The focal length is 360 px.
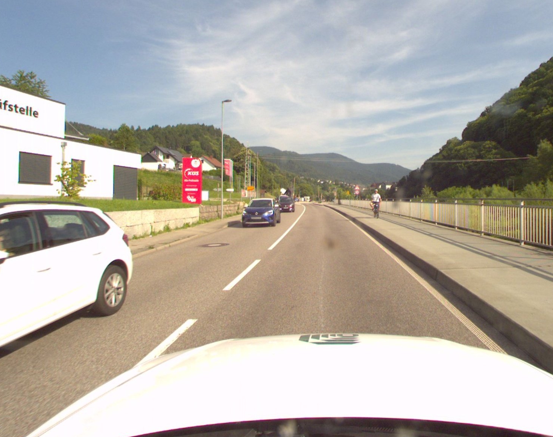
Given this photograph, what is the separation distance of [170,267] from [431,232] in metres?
8.54

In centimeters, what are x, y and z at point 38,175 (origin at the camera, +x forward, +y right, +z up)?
(1966, -1161, 216)

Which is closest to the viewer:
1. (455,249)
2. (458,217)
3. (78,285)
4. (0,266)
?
(0,266)

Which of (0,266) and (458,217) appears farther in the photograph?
(458,217)

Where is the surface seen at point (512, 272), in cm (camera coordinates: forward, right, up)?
(563, 390, -90)

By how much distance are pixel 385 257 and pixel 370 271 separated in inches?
72.2

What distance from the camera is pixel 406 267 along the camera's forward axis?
742 centimetres

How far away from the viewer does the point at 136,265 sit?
587 centimetres

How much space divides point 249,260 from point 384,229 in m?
7.28

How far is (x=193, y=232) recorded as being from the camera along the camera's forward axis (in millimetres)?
17176

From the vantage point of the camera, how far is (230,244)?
1283cm

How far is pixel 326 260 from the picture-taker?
8677 millimetres

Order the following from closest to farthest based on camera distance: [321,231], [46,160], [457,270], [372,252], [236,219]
[457,270] → [372,252] → [321,231] → [46,160] → [236,219]

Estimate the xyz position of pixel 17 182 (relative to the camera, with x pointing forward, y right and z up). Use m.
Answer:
(18.80, -11.95, 1.73)

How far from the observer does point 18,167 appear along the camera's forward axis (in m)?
18.8

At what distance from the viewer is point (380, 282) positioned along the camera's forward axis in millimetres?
6361

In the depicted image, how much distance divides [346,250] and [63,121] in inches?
889

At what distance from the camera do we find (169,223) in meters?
17.6

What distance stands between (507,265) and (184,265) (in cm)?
697

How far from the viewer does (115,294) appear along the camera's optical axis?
18.2 ft

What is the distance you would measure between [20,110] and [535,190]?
4643 cm

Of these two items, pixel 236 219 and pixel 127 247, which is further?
pixel 236 219

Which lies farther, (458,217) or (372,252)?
(458,217)
